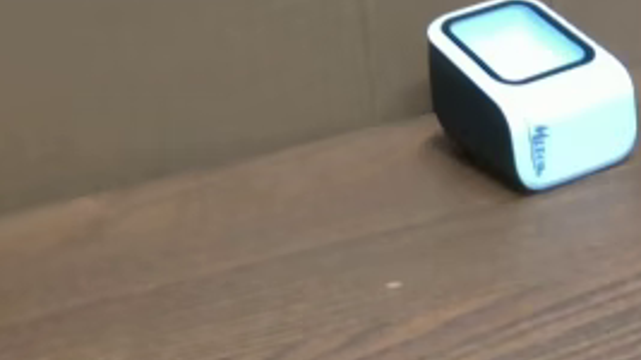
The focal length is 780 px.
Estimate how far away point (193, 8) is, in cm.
56.7
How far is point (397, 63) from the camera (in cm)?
60.2
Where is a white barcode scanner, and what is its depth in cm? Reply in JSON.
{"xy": [531, 87], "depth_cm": 46.3}
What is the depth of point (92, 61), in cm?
57.7
